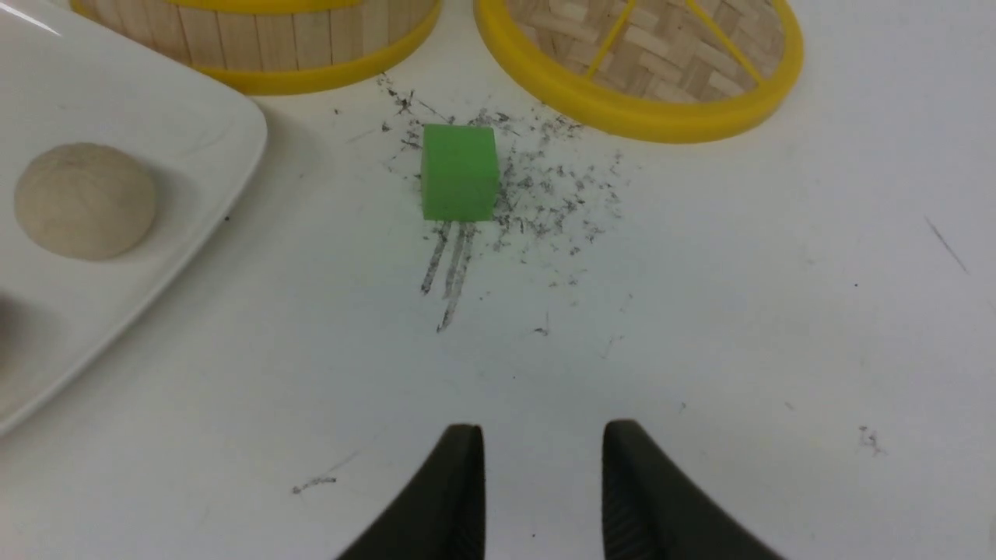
- Suppose another picture is butted against this photo's left edge. Is the basket at 669,71 nearer that shared border than the opposite edge?
= no
- Scanning sideways across the image, starting from which edge, right or left, would the plate at 91,90 turn up sooner?
= left
